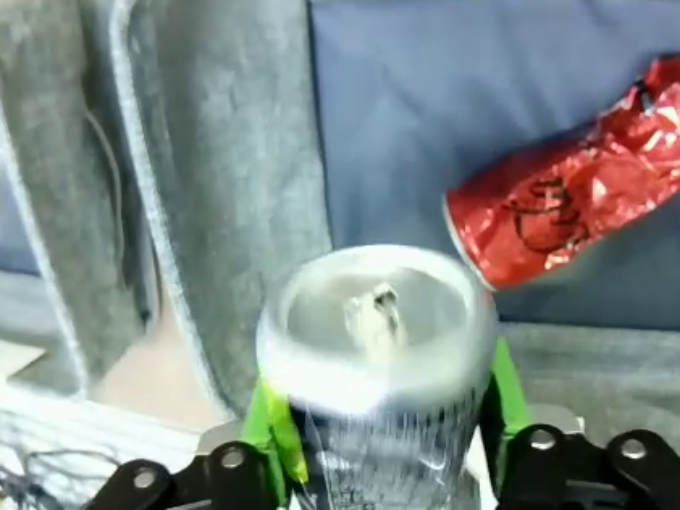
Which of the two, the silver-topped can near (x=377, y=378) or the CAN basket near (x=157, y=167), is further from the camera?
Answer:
the CAN basket
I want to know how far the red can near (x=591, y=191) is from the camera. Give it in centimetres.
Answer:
roughly 21.8 cm
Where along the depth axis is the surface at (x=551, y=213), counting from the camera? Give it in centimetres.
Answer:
roughly 22.6 cm
